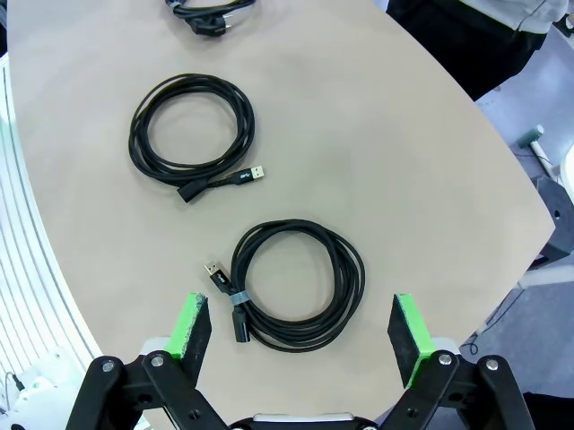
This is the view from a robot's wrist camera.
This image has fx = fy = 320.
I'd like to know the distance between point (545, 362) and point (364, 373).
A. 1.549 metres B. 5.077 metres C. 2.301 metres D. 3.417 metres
A
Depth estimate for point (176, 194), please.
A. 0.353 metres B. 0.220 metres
A
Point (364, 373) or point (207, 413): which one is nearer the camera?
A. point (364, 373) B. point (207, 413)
B
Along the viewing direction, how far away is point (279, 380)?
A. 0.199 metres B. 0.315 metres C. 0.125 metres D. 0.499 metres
B
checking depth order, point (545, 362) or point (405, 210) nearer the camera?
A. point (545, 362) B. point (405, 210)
B
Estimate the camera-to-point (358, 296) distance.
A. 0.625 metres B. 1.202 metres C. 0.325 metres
C
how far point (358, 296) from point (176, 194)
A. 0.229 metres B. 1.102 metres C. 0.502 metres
A
